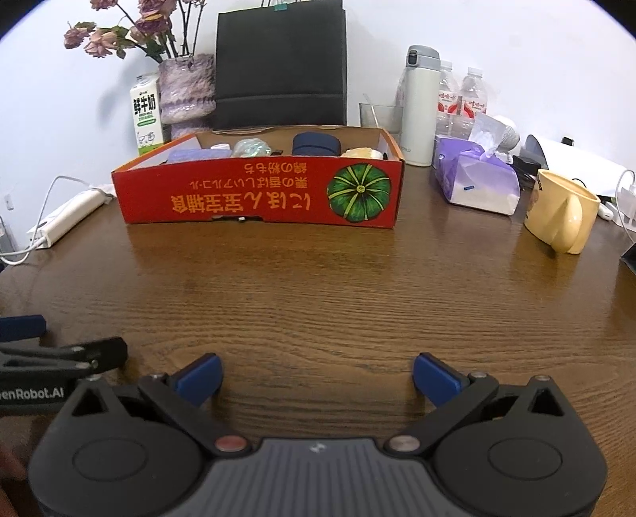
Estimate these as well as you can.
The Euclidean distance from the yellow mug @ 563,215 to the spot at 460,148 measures 0.178 meters.
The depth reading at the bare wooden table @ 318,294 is 0.205 meters.
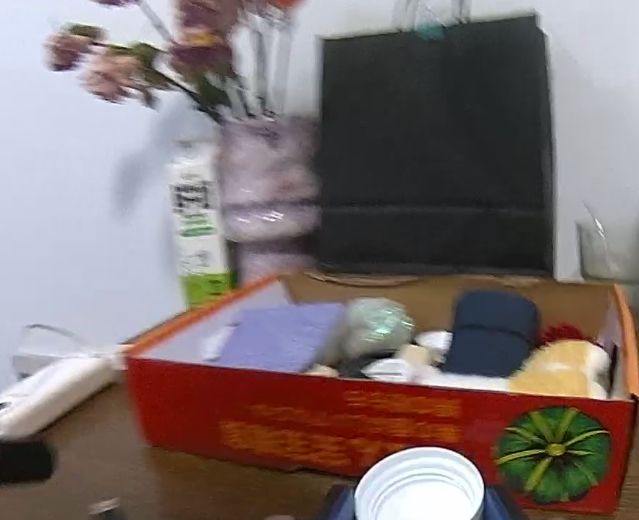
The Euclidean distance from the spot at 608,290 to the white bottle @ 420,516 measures 0.358 meters.
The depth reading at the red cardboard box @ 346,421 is 0.276 meters.
